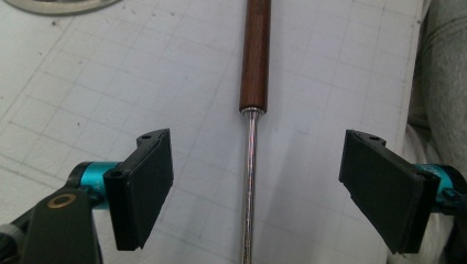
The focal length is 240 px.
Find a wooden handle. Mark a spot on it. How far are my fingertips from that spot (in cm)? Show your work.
Where the fingertips would meet: pixel (254, 147), depth ≈ 11.4 cm
Wooden handle: pixel (253, 91), depth ≈ 14.5 cm
Forward = object depth - fingertip depth = 14.5 - 11.4 = 3.1 cm
Right of the fingertips ≈ 0.3 cm
Down from the fingertips ≈ -3.2 cm
Distance = √(forward² + right² + down²) = √(3.1² + 0.3² + (-3.2)²) = 4.5 cm
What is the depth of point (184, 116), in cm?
15.4
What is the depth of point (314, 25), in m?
0.178
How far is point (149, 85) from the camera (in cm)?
16.2
